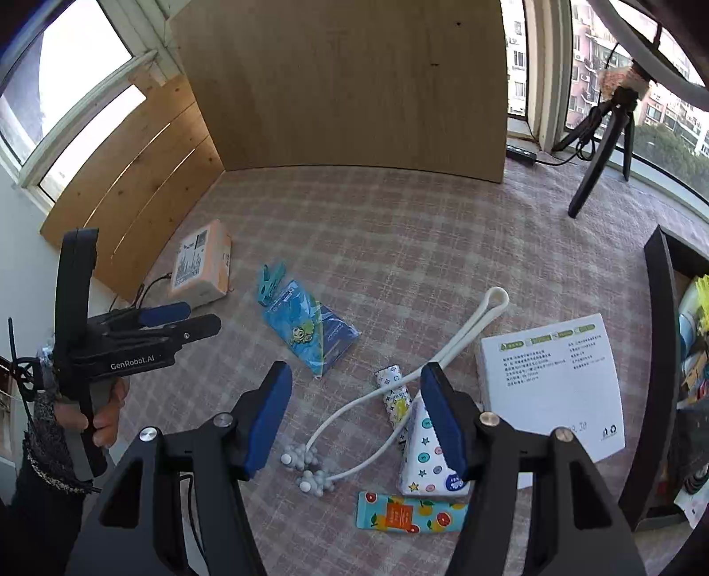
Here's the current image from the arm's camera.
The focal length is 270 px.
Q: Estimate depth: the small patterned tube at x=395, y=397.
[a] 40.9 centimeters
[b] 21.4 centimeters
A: b
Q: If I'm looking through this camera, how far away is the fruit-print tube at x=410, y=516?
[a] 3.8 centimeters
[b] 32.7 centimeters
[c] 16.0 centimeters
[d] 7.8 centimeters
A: c
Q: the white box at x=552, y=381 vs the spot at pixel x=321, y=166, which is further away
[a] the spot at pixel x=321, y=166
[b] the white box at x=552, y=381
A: a
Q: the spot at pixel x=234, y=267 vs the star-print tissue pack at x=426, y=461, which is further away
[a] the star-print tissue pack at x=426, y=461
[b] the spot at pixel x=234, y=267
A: b
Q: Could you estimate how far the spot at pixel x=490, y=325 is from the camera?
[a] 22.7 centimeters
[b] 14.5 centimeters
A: a
